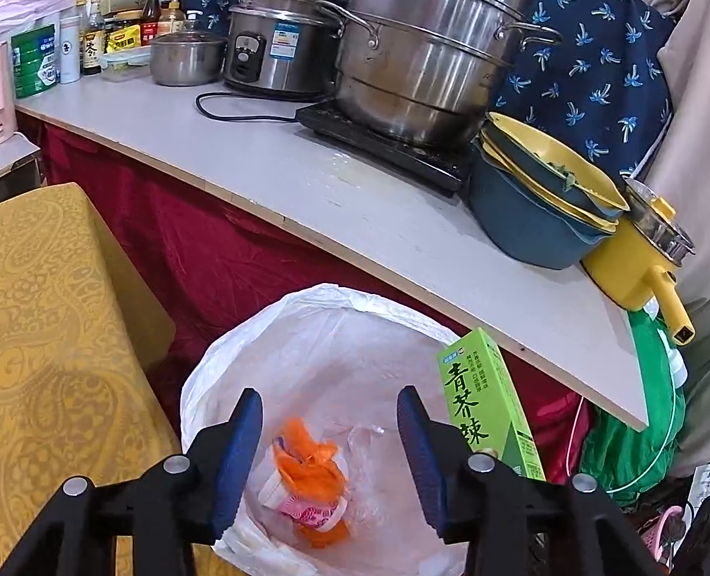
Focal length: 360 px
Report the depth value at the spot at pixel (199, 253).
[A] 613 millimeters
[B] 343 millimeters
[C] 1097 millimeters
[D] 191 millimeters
A
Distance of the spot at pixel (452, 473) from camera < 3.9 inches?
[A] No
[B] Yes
B
